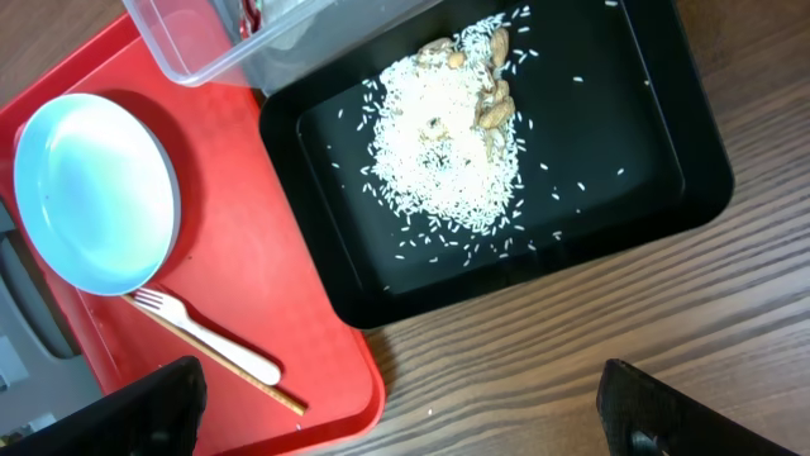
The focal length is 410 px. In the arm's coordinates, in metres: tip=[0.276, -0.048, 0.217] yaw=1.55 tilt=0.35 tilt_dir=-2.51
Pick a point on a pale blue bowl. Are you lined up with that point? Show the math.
Pale blue bowl: at (96, 190)
Going straight down, the gripper lands at: (467, 229)
Offset right in the image ≈ -0.349 m
Offset up in the image ≈ 0.024 m
Image right, in the arm's axes = (cos(yaw), sin(yaw)) = (cos(1.55), sin(1.55)) = (0.021, 1.000)
Image up, in the arm's axes = (-sin(yaw), cos(yaw)) = (-1.000, 0.021)
Move = offset right * image right + offset up * image up = -0.349 * (0.021, 1.000) + 0.024 * (-1.000, 0.021) = (-0.031, -0.348) m
Goal = tip + move = (0.276, -0.048) + (-0.031, -0.348) = (0.245, -0.396) m
Distance to move = sqrt((-0.031)^2 + (-0.348)^2) = 0.349 m
Lined up (within 0.02 m)? 0.349 >= 0.02, so no
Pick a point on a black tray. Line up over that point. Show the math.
Black tray: at (628, 120)
Going straight down, the gripper lands at: (467, 229)
Offset right in the image ≈ 0.106 m
Offset up in the image ≈ 0.078 m
Image right, in the arm's axes = (cos(yaw), sin(yaw)) = (cos(1.55), sin(1.55)) = (0.021, 1.000)
Image up, in the arm's axes = (-sin(yaw), cos(yaw)) = (-1.000, 0.021)
Move = offset right * image right + offset up * image up = 0.106 * (0.021, 1.000) + 0.078 * (-1.000, 0.021) = (-0.076, 0.108) m
Goal = tip + move = (0.276, -0.048) + (-0.076, 0.108) = (0.200, 0.060) m
Distance to move = sqrt((-0.076)^2 + 0.108^2) = 0.132 m
Lined up before moving (within 0.02 m)? 0.132 >= 0.02, so no
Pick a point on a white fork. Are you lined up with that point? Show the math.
White fork: at (156, 302)
Going straight down, the gripper lands at: (467, 229)
Offset right in the image ≈ -0.293 m
Offset up in the image ≈ -0.082 m
Image right, in the arm's axes = (cos(yaw), sin(yaw)) = (cos(1.55), sin(1.55)) = (0.021, 1.000)
Image up, in the arm's axes = (-sin(yaw), cos(yaw)) = (-1.000, 0.021)
Move = offset right * image right + offset up * image up = -0.293 * (0.021, 1.000) + (-0.082) * (-1.000, 0.021) = (0.076, -0.295) m
Goal = tip + move = (0.276, -0.048) + (0.076, -0.295) = (0.352, -0.343) m
Distance to move = sqrt(0.076^2 + (-0.295)^2) = 0.305 m
Lined up (within 0.02 m)? 0.305 >= 0.02, so no
